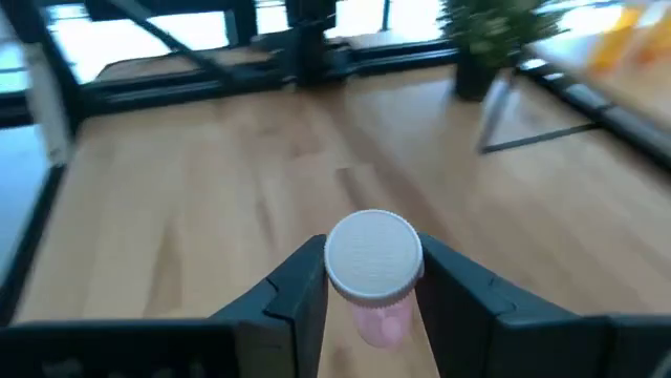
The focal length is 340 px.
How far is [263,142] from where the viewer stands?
469mm

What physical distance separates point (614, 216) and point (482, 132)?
0.626 ft

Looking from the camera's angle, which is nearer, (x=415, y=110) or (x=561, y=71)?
(x=561, y=71)

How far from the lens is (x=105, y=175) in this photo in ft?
1.36

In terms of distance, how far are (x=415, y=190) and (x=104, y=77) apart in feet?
1.78

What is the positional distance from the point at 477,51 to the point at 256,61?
0.38m

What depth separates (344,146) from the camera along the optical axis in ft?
1.53

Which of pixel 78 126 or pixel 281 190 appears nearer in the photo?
pixel 281 190

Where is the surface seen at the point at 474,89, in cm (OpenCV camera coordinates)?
(21.0, -15.8, 53.8)

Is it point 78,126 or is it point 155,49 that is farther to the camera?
point 155,49

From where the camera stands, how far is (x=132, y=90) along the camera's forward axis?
0.53 meters

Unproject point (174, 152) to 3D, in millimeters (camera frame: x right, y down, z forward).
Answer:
(-223, -49, 448)

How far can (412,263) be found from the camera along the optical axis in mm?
87

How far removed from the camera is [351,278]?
86mm

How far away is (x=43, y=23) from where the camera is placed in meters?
0.41

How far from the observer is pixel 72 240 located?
0.34 meters

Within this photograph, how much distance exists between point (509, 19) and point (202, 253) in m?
0.44

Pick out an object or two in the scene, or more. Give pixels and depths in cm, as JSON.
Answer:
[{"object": "pale pink bottle", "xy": [374, 275], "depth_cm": 8.6}]
